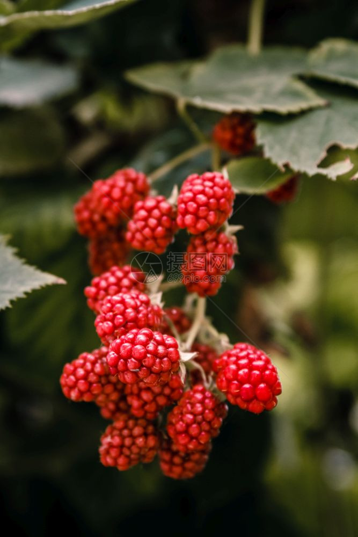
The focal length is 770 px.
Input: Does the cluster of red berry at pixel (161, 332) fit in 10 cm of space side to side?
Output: Yep.
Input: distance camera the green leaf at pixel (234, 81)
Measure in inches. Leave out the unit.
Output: 11.3
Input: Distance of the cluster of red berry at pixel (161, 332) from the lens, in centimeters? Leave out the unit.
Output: 23.1
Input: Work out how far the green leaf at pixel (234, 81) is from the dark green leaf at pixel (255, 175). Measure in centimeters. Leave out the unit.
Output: 5.1
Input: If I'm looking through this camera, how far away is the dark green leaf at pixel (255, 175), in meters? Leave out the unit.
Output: 0.254
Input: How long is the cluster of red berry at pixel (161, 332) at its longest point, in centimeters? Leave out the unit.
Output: 8.8
